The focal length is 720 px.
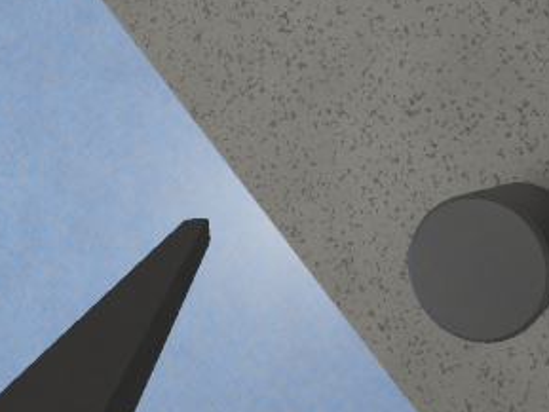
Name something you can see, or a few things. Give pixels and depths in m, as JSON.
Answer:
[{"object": "cylinder", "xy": [494, 261], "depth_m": 0.152}]

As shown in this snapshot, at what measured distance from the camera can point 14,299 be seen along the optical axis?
4.426 ft

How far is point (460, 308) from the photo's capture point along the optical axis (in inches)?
6.18

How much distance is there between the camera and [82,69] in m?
1.226

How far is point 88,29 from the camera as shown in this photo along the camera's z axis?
3.981 feet
